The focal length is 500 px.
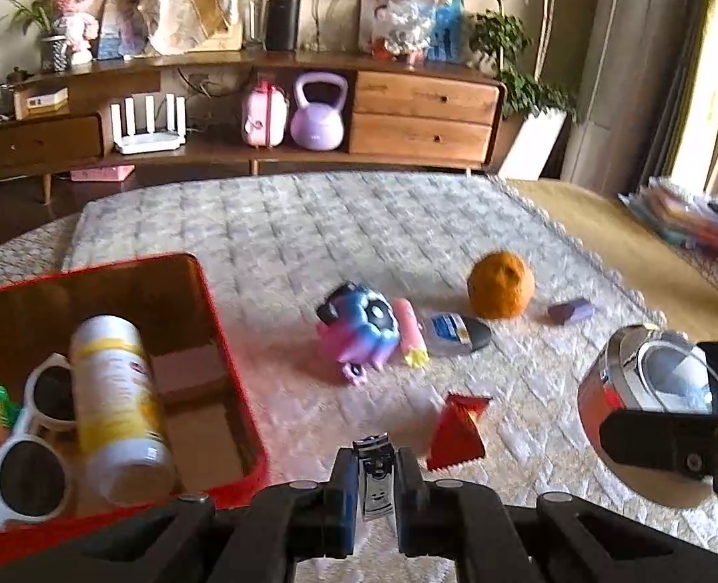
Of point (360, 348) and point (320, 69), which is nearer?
point (360, 348)

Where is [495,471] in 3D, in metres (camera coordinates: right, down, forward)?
(0.077, 0.101, 0.262)

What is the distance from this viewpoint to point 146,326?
0.321 m

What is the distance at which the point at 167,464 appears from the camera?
202 millimetres

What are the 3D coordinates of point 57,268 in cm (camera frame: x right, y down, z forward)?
(-27.4, -2.7, 39.8)

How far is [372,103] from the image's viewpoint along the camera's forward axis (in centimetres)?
156.0

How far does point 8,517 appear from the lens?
17.2 cm

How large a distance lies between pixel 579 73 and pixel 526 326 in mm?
1793

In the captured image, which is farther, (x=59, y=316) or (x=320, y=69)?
(x=320, y=69)

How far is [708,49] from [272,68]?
1.516m

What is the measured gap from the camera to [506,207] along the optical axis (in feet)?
1.907

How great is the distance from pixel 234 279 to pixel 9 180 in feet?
6.358

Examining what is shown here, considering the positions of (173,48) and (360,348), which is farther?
(173,48)

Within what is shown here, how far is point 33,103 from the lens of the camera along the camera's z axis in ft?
4.436

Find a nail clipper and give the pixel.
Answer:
(374, 484)

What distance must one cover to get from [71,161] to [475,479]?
1705mm

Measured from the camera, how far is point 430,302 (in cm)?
39.7

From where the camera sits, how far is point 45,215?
1495 mm
